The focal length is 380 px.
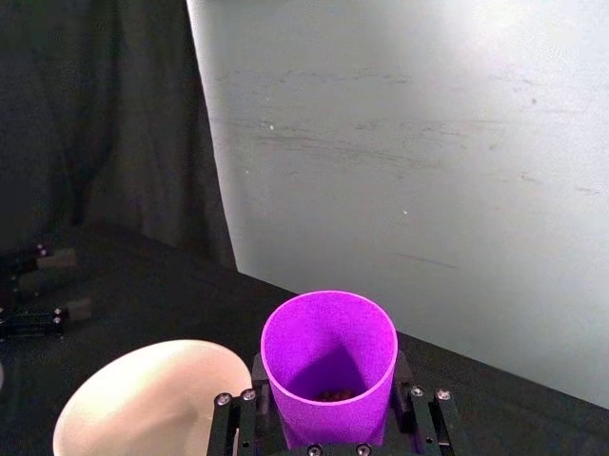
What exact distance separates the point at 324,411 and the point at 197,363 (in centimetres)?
23.5

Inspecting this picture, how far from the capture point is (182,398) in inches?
13.15

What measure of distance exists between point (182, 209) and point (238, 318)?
496mm

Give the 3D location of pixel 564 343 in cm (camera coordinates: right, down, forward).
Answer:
(44.4, 19.6, 63.2)

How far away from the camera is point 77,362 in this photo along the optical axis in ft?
1.432

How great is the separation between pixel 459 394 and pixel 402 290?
0.418 m

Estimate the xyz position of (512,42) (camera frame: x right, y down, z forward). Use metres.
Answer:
(0.301, -0.269, 0.535)

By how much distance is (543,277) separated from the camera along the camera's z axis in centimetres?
61.4

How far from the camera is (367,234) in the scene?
0.782 m

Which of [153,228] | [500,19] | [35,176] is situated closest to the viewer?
[500,19]

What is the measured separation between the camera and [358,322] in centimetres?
15.8

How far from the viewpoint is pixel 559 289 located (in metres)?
0.606

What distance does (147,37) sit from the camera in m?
0.779

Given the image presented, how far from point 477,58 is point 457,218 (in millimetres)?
262

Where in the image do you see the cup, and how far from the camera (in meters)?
(328,347), 0.167 meters

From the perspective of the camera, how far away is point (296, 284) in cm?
95.9

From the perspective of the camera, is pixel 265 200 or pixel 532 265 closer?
pixel 532 265

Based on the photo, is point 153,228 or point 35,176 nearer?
point 35,176
